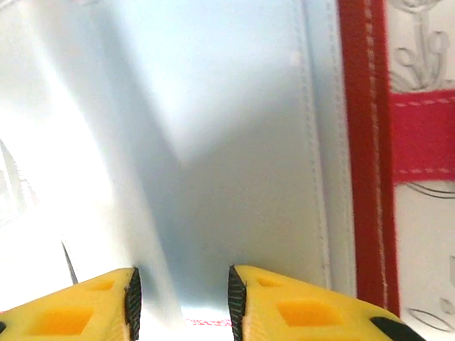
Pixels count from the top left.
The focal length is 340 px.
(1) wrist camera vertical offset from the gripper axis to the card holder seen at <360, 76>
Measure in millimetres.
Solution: 55 mm up
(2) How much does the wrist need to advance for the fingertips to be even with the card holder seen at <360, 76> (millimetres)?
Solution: 10 mm
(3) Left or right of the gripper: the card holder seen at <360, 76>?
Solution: Right
